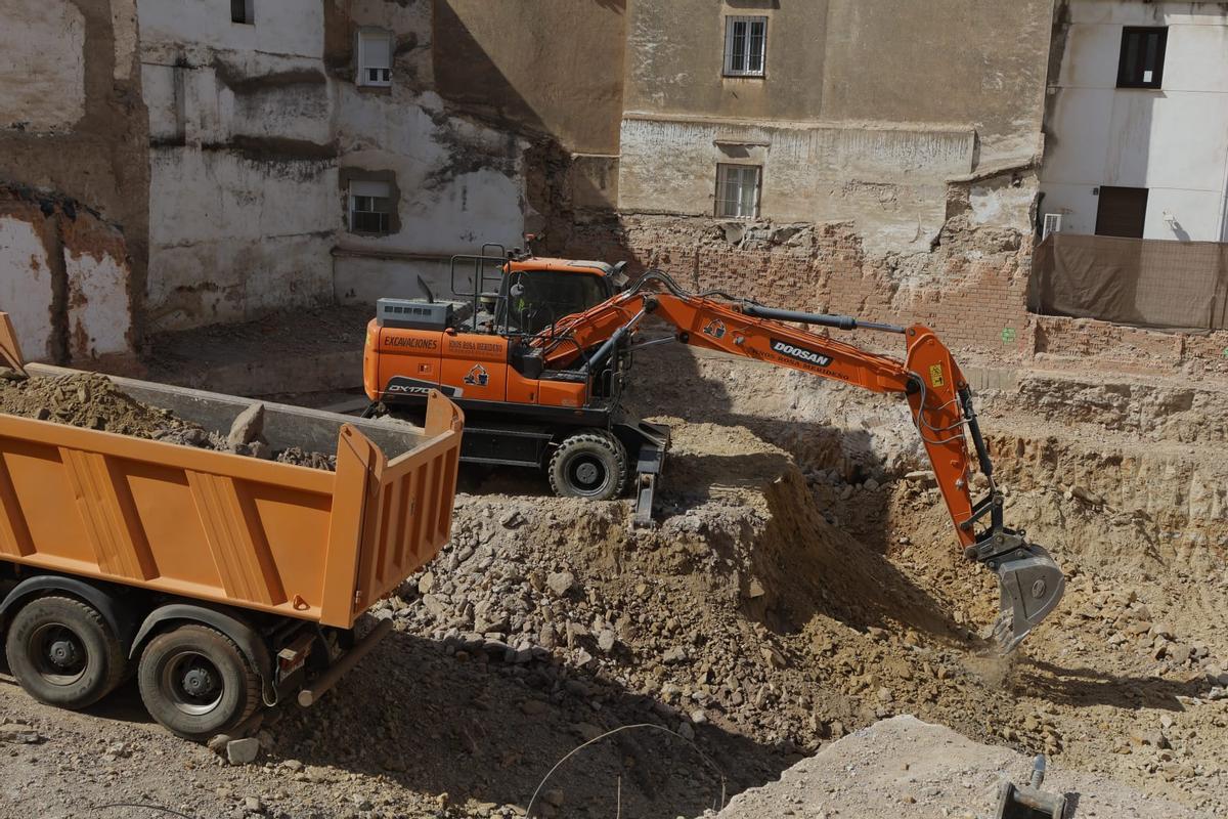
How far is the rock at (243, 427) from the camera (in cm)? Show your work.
Edges: (255, 402), (239, 447)
Actual span ≈ 34.3 cm
Span in the image = √((255 - 239)² + (447 - 402)²) = 48 px
Focal length ≈ 1220 px
Distance = focal length · actual span / span in the image = 1220 · 34.3 / 48 = 871.8 cm
